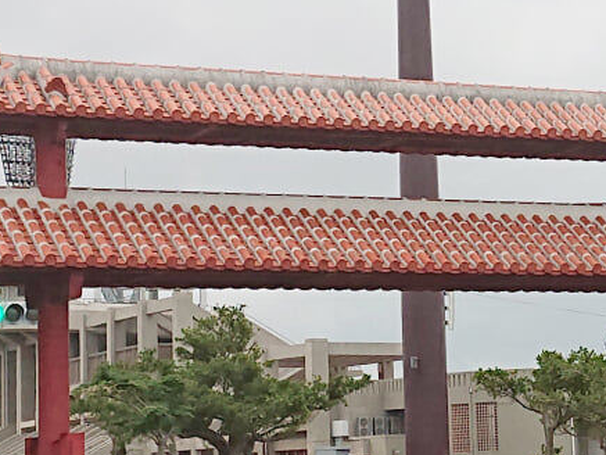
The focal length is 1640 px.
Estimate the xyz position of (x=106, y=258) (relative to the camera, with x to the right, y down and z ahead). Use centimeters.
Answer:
(-259, 41, 2203)

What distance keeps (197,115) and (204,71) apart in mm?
1549

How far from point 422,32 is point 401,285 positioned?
5236 centimetres

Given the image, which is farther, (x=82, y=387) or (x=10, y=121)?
(x=82, y=387)

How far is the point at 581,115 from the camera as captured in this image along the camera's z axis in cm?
2584

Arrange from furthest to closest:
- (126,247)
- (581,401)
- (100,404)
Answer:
(100,404), (581,401), (126,247)

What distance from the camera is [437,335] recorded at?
7668 centimetres

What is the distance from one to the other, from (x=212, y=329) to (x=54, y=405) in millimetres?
49634

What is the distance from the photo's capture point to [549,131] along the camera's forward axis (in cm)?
2506

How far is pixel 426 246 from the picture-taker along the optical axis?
24.0 m

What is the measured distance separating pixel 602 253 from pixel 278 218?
4.98 meters

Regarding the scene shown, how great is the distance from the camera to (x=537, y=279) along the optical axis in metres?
24.2

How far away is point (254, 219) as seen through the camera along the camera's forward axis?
78.6 ft

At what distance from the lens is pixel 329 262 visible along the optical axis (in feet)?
75.6

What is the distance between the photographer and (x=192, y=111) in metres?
23.3

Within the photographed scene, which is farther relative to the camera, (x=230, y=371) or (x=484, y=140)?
(x=230, y=371)

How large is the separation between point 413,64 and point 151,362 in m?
17.8

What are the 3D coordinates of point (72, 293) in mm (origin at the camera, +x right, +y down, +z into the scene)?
(-3113, 893, 22679)

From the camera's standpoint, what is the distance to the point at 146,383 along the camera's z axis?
68.5m

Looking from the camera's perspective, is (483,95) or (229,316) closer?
(483,95)

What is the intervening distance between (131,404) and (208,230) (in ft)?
149

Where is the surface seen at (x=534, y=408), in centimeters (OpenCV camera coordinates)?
(734, 575, 5175)

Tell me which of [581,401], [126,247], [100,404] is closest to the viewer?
[126,247]
